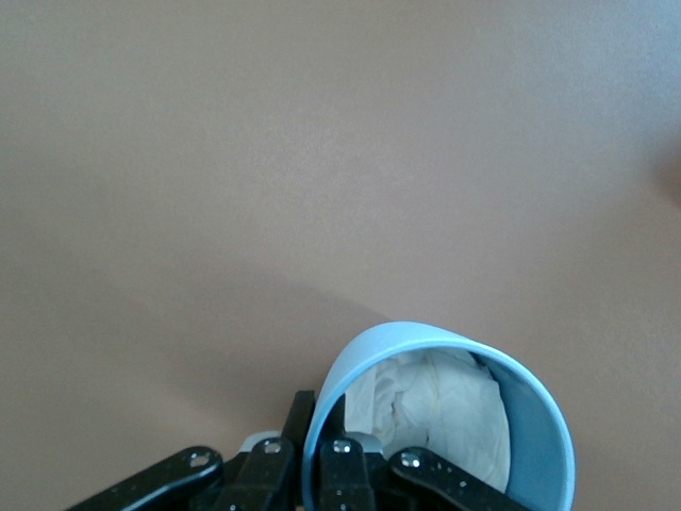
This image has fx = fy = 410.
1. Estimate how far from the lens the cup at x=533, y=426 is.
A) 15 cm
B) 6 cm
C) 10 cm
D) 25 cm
A)
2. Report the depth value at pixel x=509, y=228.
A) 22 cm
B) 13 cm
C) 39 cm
A)
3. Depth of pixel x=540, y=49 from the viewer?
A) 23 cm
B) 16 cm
A)
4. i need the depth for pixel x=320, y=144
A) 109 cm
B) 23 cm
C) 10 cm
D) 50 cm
B)
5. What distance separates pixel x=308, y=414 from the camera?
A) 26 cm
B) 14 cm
B)
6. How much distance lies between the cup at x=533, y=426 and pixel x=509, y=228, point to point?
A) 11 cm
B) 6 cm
A)
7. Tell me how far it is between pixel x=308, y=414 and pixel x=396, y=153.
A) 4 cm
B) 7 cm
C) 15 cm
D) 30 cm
C)
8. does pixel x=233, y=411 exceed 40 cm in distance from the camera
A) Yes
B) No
B)
